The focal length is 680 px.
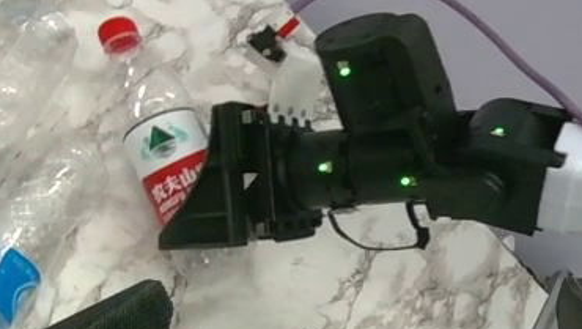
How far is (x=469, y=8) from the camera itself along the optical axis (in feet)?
2.45

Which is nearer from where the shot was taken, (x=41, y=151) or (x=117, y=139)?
(x=41, y=151)

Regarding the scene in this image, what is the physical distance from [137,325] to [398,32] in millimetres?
303

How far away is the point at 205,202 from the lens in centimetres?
50.1

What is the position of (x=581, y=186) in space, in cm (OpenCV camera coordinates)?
(16.7, 1.2, 37.4)

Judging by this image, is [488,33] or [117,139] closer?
[117,139]

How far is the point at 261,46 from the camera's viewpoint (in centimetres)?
51.3

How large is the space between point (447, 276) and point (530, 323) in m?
0.13

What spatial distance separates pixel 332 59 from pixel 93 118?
0.915 feet

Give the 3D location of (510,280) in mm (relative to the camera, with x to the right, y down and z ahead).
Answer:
(263, 139, 785)

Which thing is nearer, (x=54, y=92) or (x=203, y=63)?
(x=54, y=92)

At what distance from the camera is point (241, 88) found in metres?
0.72

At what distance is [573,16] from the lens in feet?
2.24

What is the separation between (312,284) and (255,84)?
22.4cm

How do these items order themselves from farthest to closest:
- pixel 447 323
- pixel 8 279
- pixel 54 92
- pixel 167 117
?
pixel 447 323 → pixel 54 92 → pixel 167 117 → pixel 8 279

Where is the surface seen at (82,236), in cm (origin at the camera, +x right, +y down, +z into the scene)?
(-16.1, 5.8, 56.2)

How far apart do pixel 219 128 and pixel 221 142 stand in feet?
0.03

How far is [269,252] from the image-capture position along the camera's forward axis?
2.097 feet

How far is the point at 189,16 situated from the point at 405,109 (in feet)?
1.25

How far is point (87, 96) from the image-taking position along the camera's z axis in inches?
24.75

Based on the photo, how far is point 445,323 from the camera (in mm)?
701

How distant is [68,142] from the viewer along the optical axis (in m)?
0.60

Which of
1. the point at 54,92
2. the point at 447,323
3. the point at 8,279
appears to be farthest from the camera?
the point at 447,323
